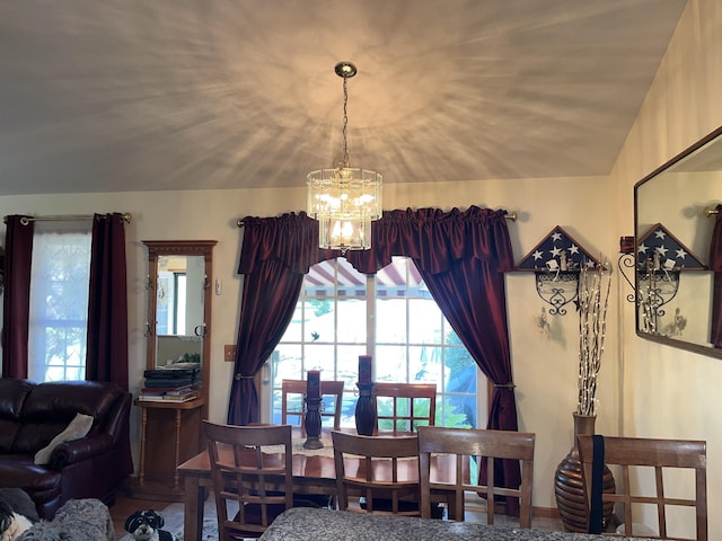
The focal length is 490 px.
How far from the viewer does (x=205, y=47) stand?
8.19 ft

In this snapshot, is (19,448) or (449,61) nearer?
(449,61)

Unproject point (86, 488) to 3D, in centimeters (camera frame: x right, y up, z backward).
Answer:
(-186, -148, -330)

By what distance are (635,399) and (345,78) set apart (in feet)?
8.60

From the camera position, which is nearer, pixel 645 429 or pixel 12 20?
pixel 12 20

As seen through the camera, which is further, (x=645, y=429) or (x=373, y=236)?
(x=373, y=236)

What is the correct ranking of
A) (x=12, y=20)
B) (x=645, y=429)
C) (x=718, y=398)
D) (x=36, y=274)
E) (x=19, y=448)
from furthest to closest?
(x=36, y=274)
(x=19, y=448)
(x=645, y=429)
(x=12, y=20)
(x=718, y=398)

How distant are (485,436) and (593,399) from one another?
1.77 metres

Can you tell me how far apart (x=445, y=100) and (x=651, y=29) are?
1.04 meters

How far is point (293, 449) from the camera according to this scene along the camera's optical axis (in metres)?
2.59

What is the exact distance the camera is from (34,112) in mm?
3104

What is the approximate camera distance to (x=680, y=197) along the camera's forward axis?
7.17 feet

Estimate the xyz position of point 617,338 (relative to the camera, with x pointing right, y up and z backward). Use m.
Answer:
(1.76, -0.47, -3.34)

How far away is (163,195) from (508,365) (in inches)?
120

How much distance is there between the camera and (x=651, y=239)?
2.50m

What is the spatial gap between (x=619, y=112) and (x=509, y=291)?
53.5 inches

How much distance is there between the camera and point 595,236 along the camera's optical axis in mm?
3459

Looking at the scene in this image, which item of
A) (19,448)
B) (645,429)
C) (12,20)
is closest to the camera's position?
(12,20)

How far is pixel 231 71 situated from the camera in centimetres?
266

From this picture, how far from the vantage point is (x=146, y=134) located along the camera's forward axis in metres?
3.29

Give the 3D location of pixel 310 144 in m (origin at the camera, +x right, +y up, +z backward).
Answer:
(-0.34, 0.86, -3.34)

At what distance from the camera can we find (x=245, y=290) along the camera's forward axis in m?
3.83

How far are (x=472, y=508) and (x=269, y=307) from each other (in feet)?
6.87
